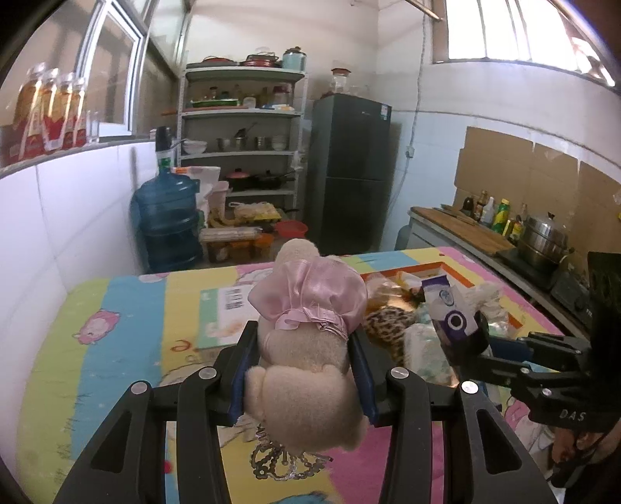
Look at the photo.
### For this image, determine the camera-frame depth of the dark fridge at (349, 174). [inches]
73.9 inches.

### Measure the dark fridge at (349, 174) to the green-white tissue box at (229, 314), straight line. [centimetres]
189.2 centimetres.

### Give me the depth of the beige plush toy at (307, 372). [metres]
0.081 metres.

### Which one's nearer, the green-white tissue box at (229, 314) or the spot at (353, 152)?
The green-white tissue box at (229, 314).

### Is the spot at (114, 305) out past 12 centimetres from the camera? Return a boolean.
True

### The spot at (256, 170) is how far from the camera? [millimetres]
2046 millimetres.

